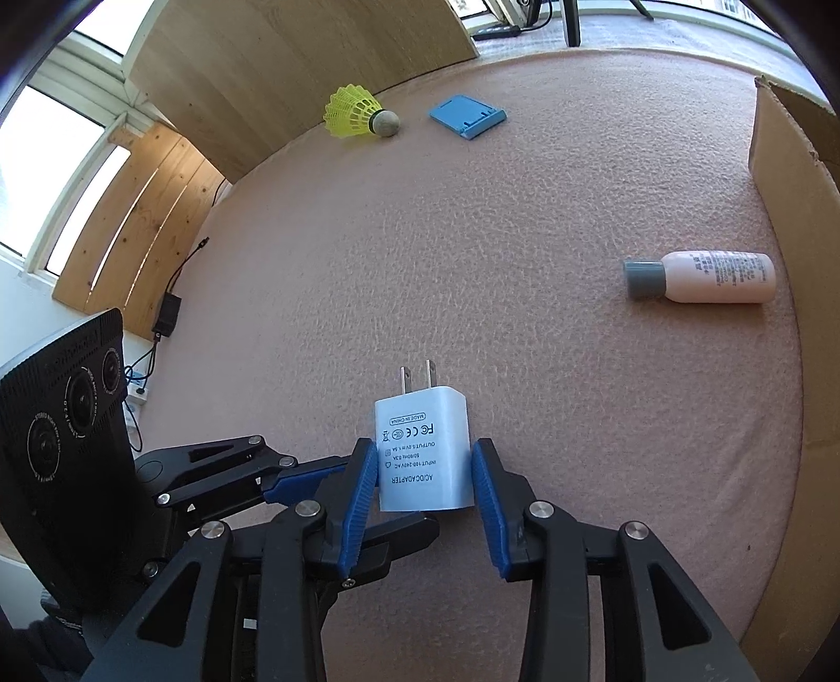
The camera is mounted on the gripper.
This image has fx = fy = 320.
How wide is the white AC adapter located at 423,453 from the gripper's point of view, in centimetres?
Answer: 3.7 cm
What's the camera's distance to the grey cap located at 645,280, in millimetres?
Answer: 98 mm
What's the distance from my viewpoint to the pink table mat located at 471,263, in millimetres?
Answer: 157 mm
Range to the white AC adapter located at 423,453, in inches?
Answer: 4.5 in
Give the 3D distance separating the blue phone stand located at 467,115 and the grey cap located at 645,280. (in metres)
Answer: 0.192 m
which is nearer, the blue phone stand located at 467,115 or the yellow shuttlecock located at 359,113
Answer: The blue phone stand
